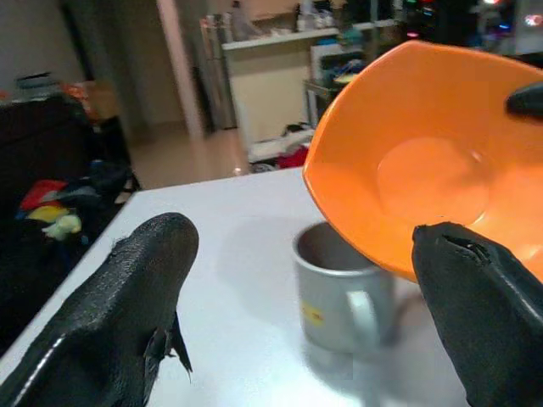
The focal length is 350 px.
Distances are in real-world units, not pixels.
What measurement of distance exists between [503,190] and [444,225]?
0.674 ft

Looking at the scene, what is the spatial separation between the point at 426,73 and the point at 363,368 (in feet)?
0.760

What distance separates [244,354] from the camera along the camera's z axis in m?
0.296

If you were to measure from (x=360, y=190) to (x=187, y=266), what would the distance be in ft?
0.627

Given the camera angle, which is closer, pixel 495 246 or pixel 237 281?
pixel 495 246

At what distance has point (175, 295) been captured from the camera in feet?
0.276

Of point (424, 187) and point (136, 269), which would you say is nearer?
point (136, 269)

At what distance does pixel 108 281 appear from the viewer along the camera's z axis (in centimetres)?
6.4

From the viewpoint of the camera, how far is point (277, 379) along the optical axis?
270 millimetres

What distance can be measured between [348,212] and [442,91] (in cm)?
12.5

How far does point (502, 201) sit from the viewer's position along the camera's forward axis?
247 mm

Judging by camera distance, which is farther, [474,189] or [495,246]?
[474,189]

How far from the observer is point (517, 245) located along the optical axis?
227 mm

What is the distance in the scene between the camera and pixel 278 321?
322mm

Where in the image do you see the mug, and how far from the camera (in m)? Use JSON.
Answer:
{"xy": [341, 289], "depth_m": 0.248}

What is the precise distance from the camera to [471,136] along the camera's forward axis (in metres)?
0.269

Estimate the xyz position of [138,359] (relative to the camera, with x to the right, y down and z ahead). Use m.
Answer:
(-0.026, 0.030, 0.066)

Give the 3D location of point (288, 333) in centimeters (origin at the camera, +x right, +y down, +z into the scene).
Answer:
(1.4, 11.5, 30.7)
